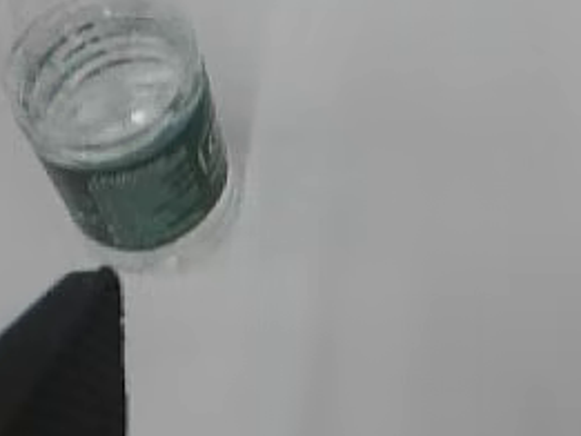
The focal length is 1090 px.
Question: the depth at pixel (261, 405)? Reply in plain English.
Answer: I'd say 15.1 inches.

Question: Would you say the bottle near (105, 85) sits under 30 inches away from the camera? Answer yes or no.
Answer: Yes.

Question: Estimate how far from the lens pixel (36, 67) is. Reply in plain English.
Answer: It's about 12.5 inches away.

